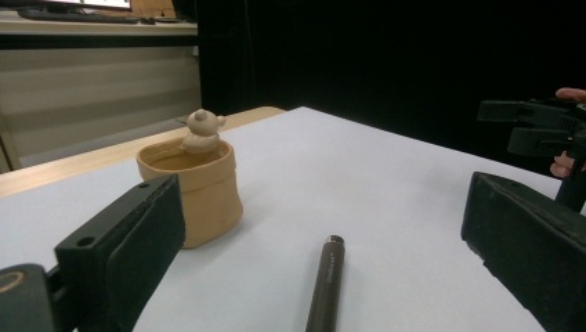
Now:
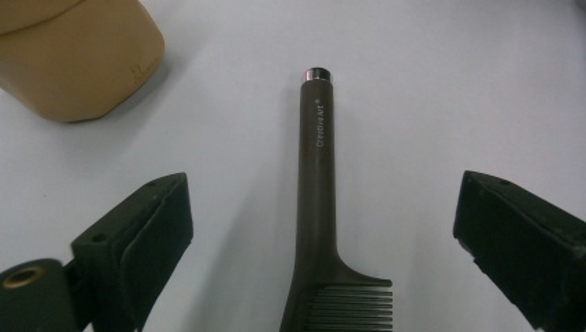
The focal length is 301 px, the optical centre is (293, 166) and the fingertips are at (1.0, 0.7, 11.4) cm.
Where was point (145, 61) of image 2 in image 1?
[230, 219]
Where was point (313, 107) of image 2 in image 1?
[328, 257]
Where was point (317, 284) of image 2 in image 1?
out of view
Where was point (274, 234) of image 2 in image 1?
out of view
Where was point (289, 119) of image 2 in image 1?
[312, 268]
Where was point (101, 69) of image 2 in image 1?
[207, 218]
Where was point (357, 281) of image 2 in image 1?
out of view
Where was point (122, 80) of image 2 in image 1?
[214, 228]
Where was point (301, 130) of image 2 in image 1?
[318, 271]
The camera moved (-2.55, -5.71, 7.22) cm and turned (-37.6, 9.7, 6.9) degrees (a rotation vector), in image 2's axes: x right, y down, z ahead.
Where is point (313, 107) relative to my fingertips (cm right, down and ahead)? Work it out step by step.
In image 1: (328, 257)
Lens distortion: small
Corrected for the turn = (328, 257) rotated by (37.6, -9.7, -6.9) degrees = (274, 50)
Parallax in y = 50 − 107 = -57 px
Pixels from centre = 50 − 166 = -116 px
Depth = (focal length × move down − pixels from centre × move ahead) / parallax = (301 × (-5.71) − (-116) × 7.22) / (-57) = (-1718.71 − (-837.52)) / (-57) = -881.19 / (-57) = 15.5 cm
Right of the camera = (x − centre x) × depth / focal length = (313 − 293) × 15.5 / 301 = 1.0 cm
Down from the camera = (y − centre y) × depth / focal length = (107 − 166) × 15.5 / 301 = -3.0 cm
From the fingertips = (right, down, depth) − fingertips = (1.0, -3.0, 15.5) − (1.0, 0.7, 11.4) = (0.0, -3.7, 4.1) cm
Would closing now pinch that exact spot? no
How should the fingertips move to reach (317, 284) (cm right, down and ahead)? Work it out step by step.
In image 1: out of view, so can't triangulate
Depth ≈ 12.8 cm
Right of the camera = (x − centre x) × depth / focal length = (317 − 293) × 12.8 / 301 = 1.0 cm
Down from the camera = (y − centre y) × depth / focal length = (284 − 166) × 12.8 / 301 = 5.0 cm
From the fingertips = (right, down, depth) − fingertips = (1.0, 5.0, 12.8) − (1.0, 0.7, 11.4) = (0.0, 4.3, 1.4) cm
Would closing now pinch that exact spot? no
